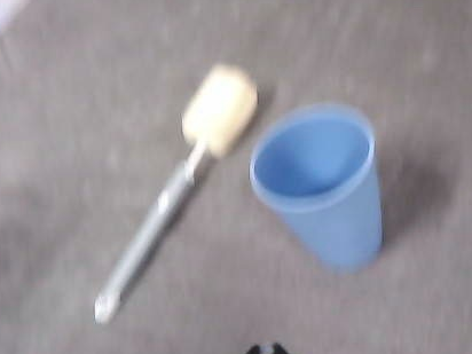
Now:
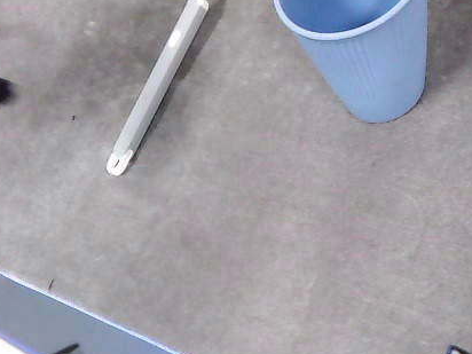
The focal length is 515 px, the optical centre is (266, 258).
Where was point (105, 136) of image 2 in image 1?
[95, 284]
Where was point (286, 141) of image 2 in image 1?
[264, 285]
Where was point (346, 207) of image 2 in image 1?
[320, 345]
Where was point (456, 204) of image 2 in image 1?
[419, 341]
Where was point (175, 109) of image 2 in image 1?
[164, 258]
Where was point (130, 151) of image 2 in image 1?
[116, 297]
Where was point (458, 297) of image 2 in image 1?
out of view
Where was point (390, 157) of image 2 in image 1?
[357, 299]
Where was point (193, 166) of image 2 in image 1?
[177, 309]
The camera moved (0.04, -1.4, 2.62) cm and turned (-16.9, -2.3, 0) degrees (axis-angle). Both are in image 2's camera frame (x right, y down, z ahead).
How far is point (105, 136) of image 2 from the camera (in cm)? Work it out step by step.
Same point in image 1: (95, 284)
Lens distortion: small
Without the rotation = (95, 284) rotated by (16.9, 2.3, 0) degrees = (113, 130)
Parallax in x = 113 - 105 = 8 px, too small to triangulate
Depth: about 45.5 cm
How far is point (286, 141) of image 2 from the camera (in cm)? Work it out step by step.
Same point in image 1: (264, 285)
Lens distortion: small
Without the rotation = (264, 285) rotated by (16.9, 2.3, 0) degrees = (285, 131)
Parallax in y = 131 - 141 = -10 px
Pixels from centre = 131 - 258 = -127 px
Depth = (focal length * move down - pixels from centre * move ahead) / parallax = (515 * (-1.4) - (-127) * 2.62) / (-10) = (-721 - (-332.74)) / (-10) = -388.26 / (-10) = 38.8 cm
